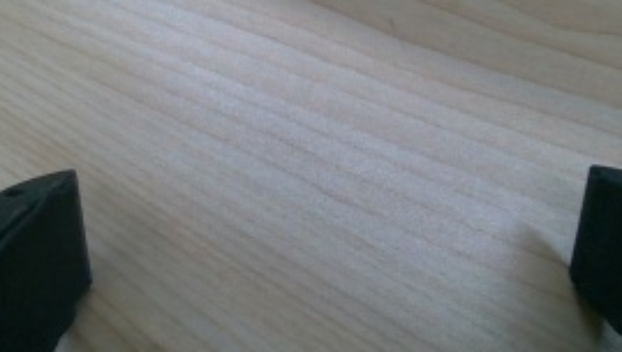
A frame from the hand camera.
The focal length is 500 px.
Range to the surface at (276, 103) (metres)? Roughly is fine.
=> About 0.12 metres.
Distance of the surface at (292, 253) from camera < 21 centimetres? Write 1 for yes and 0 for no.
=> 1
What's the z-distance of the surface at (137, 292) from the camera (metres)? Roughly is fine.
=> Looks like 0.10 metres.
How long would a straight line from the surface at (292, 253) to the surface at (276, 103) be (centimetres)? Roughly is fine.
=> About 4 centimetres, straight-line.
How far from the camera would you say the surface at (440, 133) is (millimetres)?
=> I'd estimate 114 millimetres.
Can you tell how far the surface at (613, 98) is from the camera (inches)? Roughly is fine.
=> 5 inches or so.
